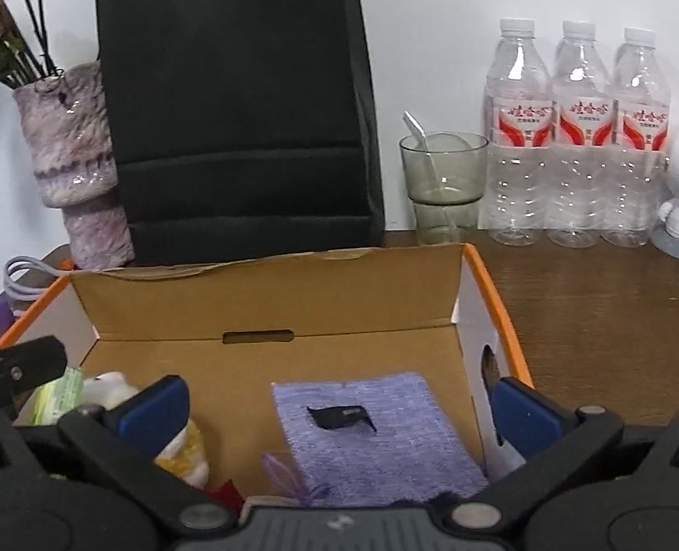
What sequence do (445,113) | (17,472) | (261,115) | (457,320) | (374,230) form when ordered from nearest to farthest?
(17,472), (457,320), (261,115), (374,230), (445,113)

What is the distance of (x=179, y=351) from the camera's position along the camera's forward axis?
0.356 m

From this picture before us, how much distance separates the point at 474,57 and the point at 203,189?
294 millimetres

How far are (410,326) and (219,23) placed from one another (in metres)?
0.296

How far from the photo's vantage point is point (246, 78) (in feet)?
1.180

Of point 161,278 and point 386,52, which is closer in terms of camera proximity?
point 161,278

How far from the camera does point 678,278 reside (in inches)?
14.26

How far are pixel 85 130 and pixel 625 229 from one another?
57.7 cm

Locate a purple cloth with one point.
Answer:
(372, 432)

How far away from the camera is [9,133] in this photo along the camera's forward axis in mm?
563

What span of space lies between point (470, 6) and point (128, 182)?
38.0 centimetres

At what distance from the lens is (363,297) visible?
0.336m

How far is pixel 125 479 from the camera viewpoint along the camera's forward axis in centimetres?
6.3

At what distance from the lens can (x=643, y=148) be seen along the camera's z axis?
36.4cm

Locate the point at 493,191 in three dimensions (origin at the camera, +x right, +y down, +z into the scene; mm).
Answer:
(150, -82, 431)

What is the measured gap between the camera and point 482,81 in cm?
42.4

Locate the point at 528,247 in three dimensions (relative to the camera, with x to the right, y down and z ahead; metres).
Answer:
(0.192, -0.028, 0.446)
